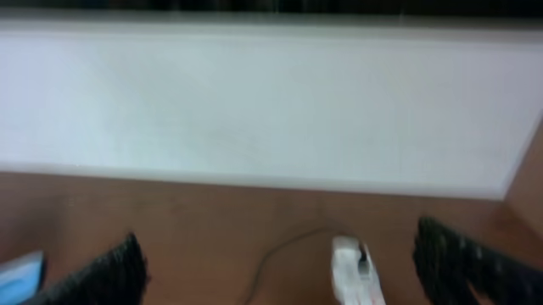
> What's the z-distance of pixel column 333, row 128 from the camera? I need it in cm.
63
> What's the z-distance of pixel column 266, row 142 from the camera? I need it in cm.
66
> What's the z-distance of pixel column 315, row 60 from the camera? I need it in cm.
55
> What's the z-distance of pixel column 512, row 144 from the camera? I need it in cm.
61
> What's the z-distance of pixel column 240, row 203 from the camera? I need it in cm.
64
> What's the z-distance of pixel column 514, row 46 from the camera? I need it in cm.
51
